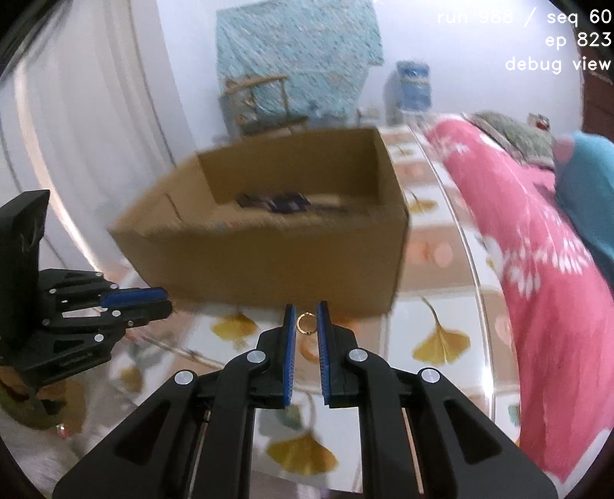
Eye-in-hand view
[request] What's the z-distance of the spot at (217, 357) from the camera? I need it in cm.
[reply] The depth is 19.8cm.
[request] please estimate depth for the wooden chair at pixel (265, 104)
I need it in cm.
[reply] It's roughly 166.7cm from the lens.
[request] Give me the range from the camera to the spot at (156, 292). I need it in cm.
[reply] About 16.3cm.
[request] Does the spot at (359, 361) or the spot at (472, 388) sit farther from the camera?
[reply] The spot at (472, 388) is deeper.
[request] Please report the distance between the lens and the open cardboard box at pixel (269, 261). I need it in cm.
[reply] It's 17.6cm away.
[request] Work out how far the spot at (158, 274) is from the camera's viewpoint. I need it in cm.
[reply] 23.1cm.
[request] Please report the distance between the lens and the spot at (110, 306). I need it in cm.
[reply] Close to 13.3cm.
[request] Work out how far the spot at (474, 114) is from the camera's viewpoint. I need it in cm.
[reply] Close to 46.7cm.
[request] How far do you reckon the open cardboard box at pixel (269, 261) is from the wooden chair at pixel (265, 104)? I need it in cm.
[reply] Close to 197.1cm.
